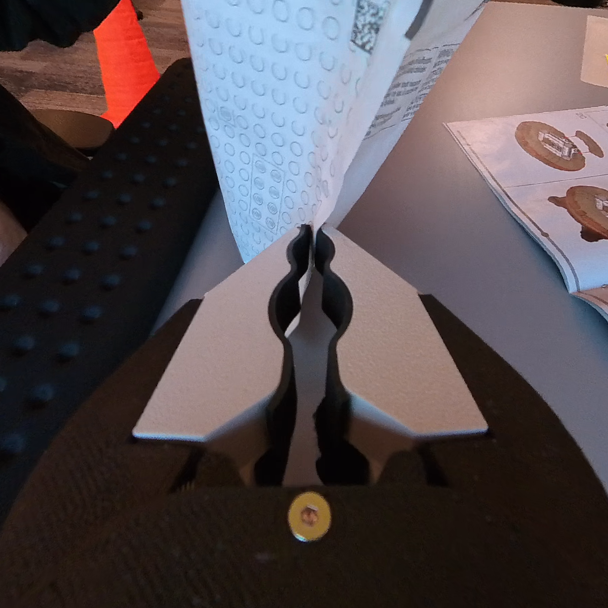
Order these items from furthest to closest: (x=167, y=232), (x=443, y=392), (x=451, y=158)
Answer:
(x=451, y=158) → (x=167, y=232) → (x=443, y=392)

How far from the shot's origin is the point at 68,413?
0.176 m

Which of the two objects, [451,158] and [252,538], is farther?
[451,158]

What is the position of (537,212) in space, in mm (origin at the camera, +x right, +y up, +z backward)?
(175, 68, -261)

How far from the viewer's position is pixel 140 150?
27.4 centimetres

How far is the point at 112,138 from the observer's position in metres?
0.282

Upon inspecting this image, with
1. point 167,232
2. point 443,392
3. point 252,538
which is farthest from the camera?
point 167,232

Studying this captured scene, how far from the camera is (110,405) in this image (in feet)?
0.242

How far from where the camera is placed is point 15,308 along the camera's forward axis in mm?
204

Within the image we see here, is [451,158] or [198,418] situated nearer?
[198,418]

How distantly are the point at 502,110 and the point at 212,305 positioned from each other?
379mm

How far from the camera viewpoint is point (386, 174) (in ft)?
0.949

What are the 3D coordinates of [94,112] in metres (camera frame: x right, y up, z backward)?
(-0.885, 0.821, -1.516)

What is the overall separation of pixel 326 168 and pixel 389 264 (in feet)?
0.449

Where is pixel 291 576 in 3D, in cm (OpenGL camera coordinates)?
(-0.1, -3.3, -4.9)

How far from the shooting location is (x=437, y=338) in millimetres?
84

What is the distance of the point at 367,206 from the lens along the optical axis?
27.1 cm

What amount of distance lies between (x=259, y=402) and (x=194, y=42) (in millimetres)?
119

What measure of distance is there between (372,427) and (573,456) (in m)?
0.033

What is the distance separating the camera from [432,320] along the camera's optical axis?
0.089m

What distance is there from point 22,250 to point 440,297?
10.02 inches

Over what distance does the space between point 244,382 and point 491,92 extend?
0.421 metres
